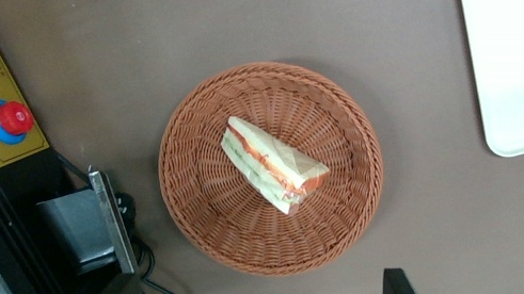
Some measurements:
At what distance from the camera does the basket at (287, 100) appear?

about 0.561m

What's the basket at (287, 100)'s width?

about 0.289m

